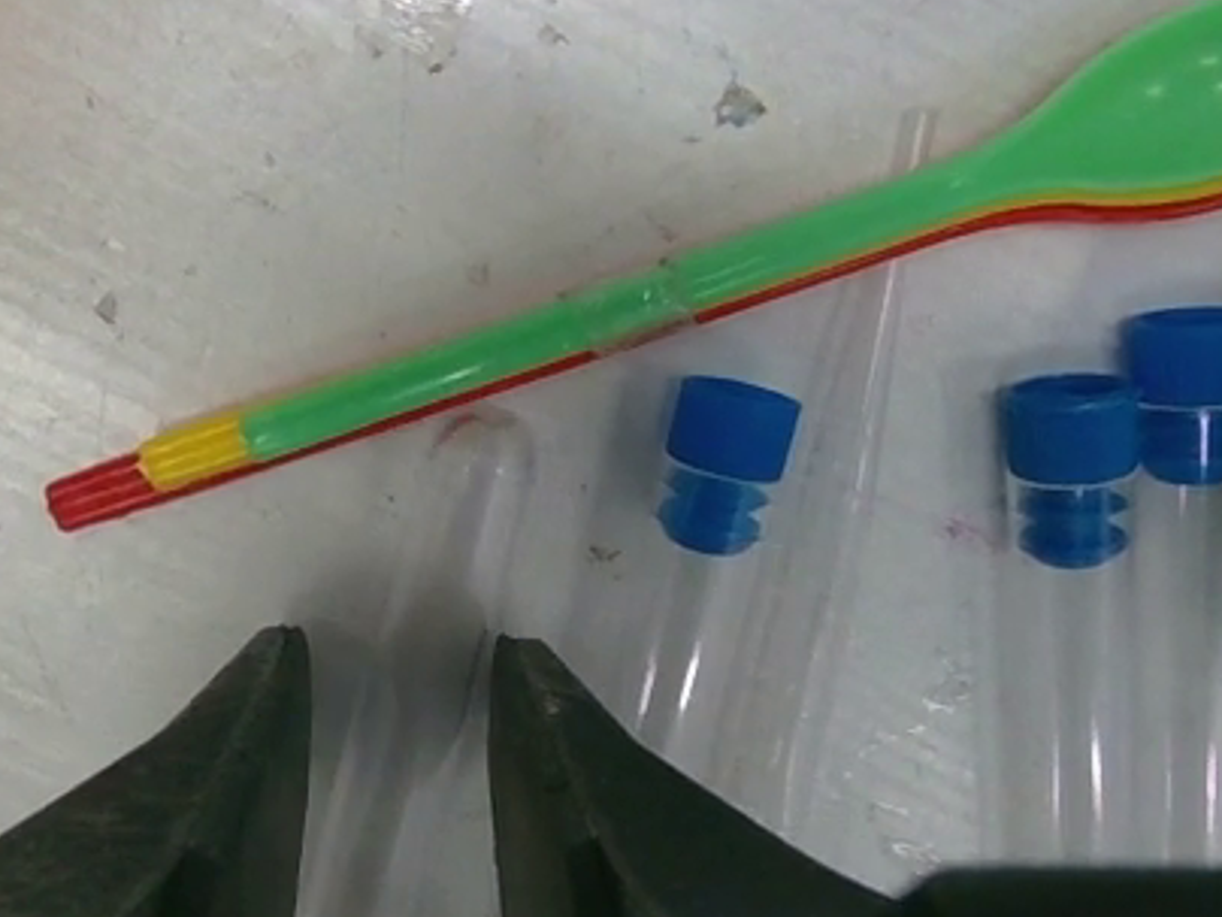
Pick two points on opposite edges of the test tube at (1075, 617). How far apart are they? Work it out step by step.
Actual span: about 1.5 cm
Edges: (999, 616), (1132, 618)
Span in the image = sqrt((1132 - 999)^2 + (618 - 616)^2) = 133 px
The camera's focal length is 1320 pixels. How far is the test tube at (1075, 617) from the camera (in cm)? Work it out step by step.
Depth = focal length * actual span / span in the image = 1320 * 1.5 / 133 = 14.9 cm
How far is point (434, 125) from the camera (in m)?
0.136
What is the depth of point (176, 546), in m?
0.148
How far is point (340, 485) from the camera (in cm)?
14.6
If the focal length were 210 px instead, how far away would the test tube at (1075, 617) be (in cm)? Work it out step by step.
Depth = focal length * actual span / span in the image = 210 * 1.5 / 133 = 2.4 cm
